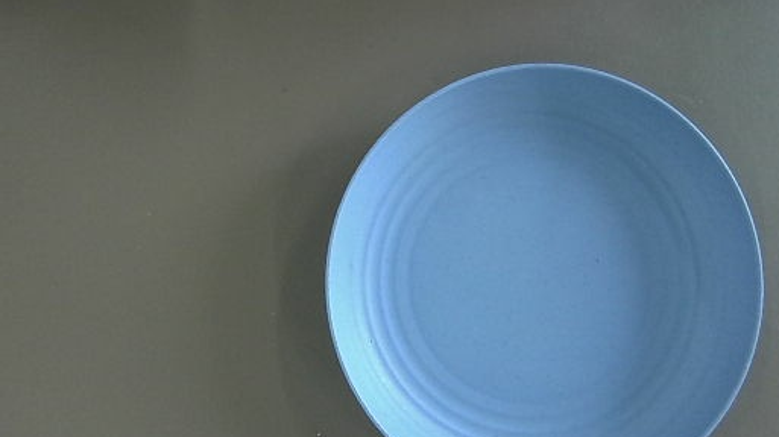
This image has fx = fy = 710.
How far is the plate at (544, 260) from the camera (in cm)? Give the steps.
Actual size ≈ 22.8 cm
Edges: (327, 286), (761, 286)
Apparent size = 761 − 327 = 434 px
Depth = focal length × actual size ÷ apparent size = 710 × 22.8 ÷ 434 = 37.3 cm
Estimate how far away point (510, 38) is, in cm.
39.6
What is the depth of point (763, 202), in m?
0.398
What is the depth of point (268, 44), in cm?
38.9
